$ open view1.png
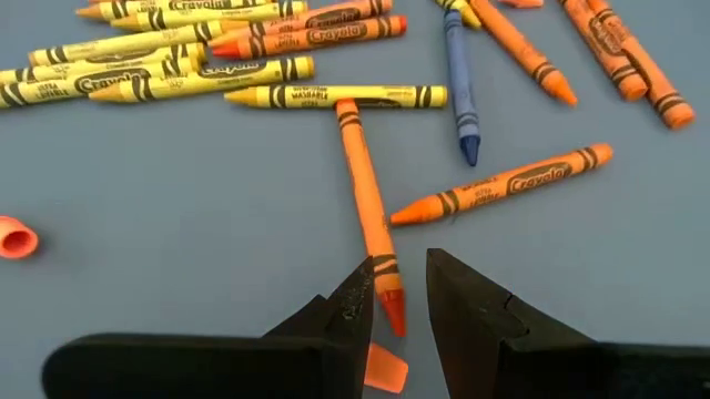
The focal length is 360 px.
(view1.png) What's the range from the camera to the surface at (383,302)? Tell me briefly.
It's about 10.9 centimeters away.
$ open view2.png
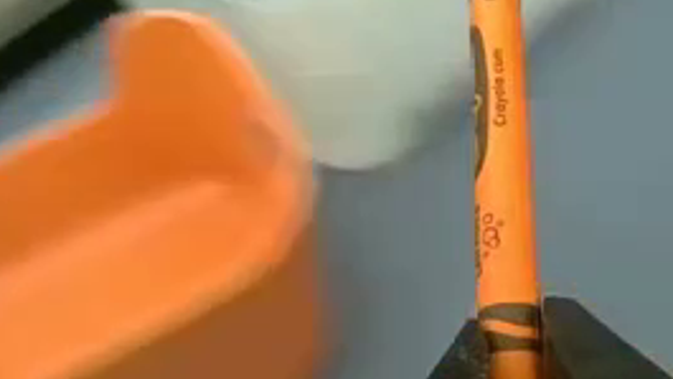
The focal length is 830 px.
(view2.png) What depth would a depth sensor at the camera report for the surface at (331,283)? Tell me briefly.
Close to 22.6 centimeters.
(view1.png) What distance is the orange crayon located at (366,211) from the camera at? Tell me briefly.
Depth: 12.1 centimeters.
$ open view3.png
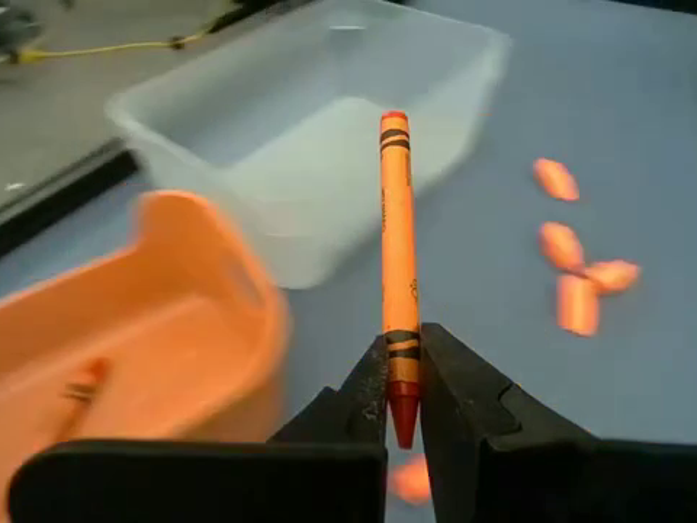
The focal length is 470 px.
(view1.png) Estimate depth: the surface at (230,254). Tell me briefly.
Approximately 11.8 centimeters.
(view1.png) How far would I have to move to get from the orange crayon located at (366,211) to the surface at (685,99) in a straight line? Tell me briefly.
roughly 16.1 centimeters
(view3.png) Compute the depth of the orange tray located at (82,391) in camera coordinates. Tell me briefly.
Estimated at 19.1 centimeters.
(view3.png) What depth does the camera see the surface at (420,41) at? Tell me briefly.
Estimated at 29.4 centimeters.
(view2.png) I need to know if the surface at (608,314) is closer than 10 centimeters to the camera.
no
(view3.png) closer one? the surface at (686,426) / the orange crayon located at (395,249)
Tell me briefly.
The orange crayon located at (395,249) is nearer the lens.
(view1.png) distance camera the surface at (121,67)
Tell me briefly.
Approximately 15.1 centimeters.
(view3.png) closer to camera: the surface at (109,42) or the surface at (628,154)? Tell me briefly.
The surface at (628,154) is closer.
